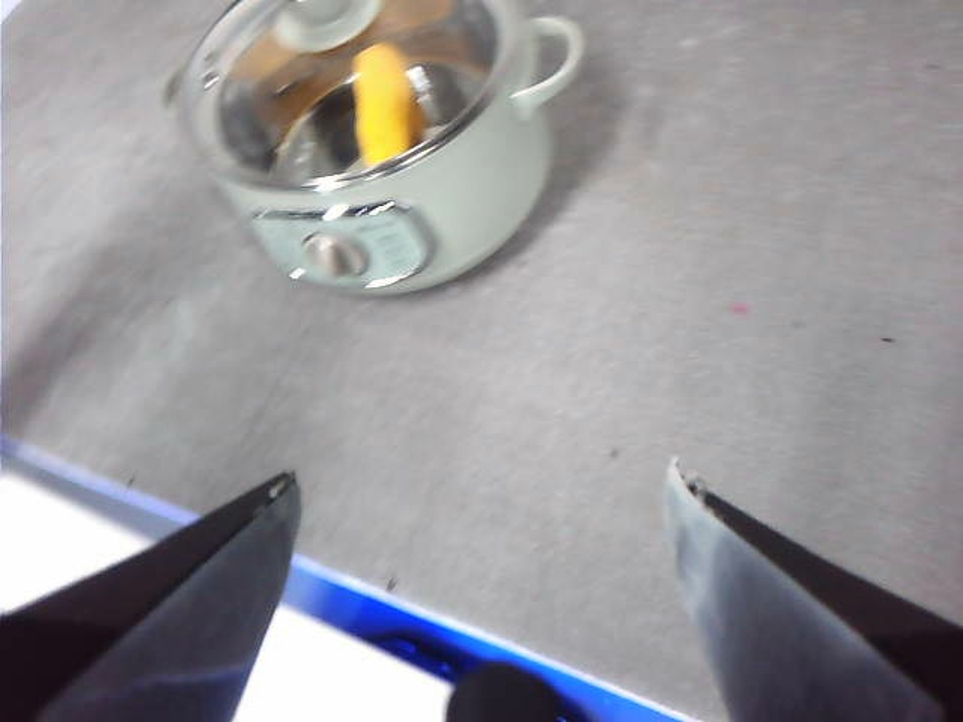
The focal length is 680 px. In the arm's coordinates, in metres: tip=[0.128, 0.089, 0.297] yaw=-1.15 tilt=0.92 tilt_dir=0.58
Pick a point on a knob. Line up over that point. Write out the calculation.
Knob: at (333, 254)
Where the gripper would land: (588, 666)
Error right in the picture ≈ -0.143 m
Error up in the picture ≈ 0.235 m
Picture right, in the arm's axes = (cos(yaw), sin(yaw)) = (cos(-1.15), sin(-1.15)) = (0.408, -0.913)
Picture up, in the arm's axes = (-sin(yaw), cos(yaw)) = (0.913, 0.408)
Move = error right × picture right + error up × picture up = -0.143 × (0.408, -0.913) + 0.235 × (0.913, 0.408) = (0.156, 0.226) m
Goal = tip + move = (0.128, 0.089) + (0.156, 0.226) = (0.284, 0.315) m
Length of the move = √(0.156² + 0.226²) = 0.275 m
Lined up before the move (within 0.02 m)? 0.275 ≥ 0.02, so no
